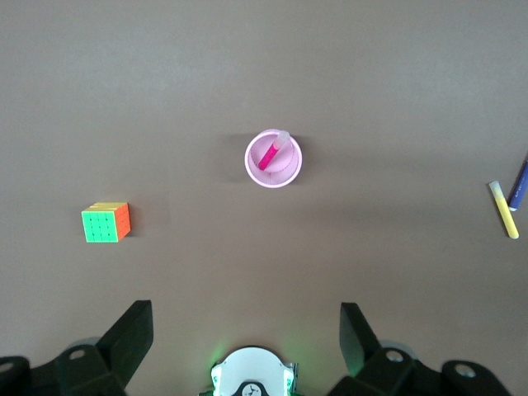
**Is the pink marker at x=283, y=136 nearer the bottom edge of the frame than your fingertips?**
No.

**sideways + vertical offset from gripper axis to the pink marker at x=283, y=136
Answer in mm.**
You'd move 36 mm right and 132 mm up.

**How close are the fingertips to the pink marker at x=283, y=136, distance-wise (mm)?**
About 364 mm straight-line.

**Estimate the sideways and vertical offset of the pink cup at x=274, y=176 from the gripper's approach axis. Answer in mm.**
Move the gripper 24 mm right and 70 mm up.

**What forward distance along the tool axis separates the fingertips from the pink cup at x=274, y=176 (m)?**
0.412 m or so.

